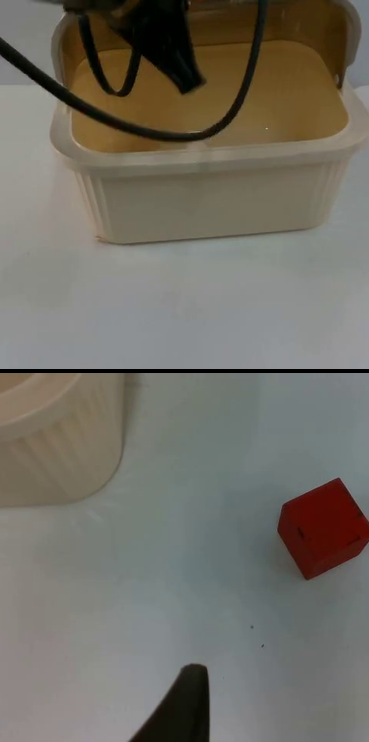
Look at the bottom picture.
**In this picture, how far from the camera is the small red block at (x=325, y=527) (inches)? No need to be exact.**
13 in

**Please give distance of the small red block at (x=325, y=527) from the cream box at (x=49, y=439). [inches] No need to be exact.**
8 in

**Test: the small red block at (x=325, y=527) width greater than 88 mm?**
no

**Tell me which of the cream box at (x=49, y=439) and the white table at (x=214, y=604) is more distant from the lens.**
the white table

